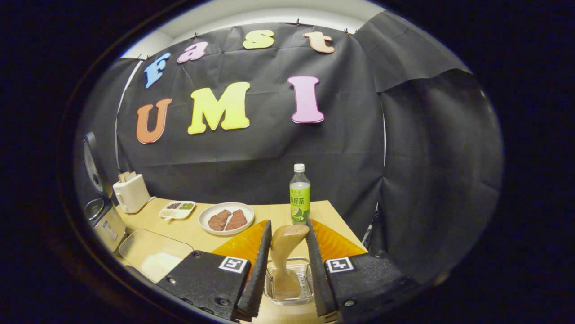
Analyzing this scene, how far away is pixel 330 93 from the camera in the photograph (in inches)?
25.80

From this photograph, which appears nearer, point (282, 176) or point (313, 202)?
point (313, 202)

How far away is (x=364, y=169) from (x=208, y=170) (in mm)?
835

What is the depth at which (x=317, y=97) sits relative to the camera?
2.150ft

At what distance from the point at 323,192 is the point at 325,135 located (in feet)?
1.112

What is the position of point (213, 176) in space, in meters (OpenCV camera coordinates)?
(-0.374, 0.064, 0.659)

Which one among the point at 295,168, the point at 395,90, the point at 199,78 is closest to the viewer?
the point at 295,168

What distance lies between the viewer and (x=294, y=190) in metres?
0.404

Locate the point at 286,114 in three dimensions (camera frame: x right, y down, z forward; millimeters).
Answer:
(-5, -284, 667)

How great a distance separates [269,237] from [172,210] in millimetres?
588

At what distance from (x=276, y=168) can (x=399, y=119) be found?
719mm

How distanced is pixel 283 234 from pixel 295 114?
0.659m

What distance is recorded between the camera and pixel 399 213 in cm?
57.0

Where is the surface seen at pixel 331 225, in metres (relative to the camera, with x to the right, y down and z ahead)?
(0.140, 0.215, 0.402)

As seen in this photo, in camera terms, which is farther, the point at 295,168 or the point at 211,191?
the point at 211,191

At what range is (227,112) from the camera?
64.9 centimetres

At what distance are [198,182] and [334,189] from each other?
72.5cm

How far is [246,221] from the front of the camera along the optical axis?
429 mm

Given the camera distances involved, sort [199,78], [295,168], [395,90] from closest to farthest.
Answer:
[295,168] → [395,90] → [199,78]

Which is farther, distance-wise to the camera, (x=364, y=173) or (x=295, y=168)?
(x=364, y=173)

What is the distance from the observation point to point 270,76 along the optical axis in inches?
25.13

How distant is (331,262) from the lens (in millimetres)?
60

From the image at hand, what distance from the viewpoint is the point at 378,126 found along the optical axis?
26.53 inches
